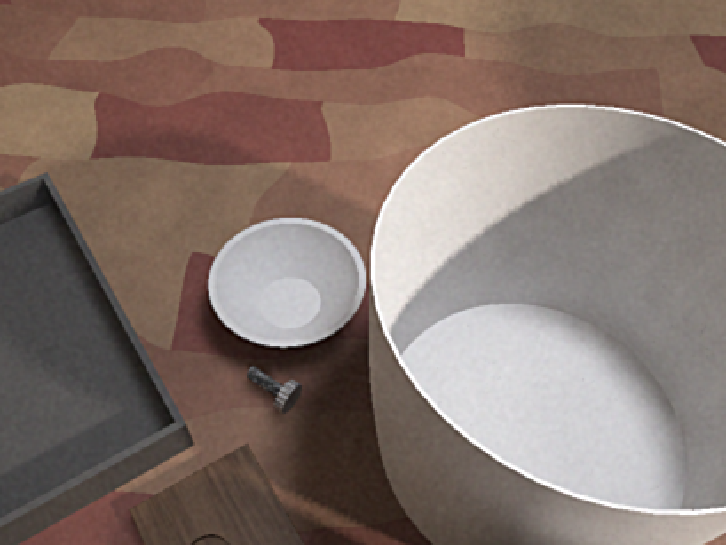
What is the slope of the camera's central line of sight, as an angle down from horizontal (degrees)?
54 degrees
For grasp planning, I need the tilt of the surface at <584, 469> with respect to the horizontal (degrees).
0 degrees
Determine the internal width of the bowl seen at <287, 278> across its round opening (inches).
3.4 inches
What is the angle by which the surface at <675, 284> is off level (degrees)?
86 degrees
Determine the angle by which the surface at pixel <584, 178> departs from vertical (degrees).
2 degrees
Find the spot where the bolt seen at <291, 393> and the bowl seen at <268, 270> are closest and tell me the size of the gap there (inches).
0.6 inches
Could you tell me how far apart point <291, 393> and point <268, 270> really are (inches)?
3.6 inches
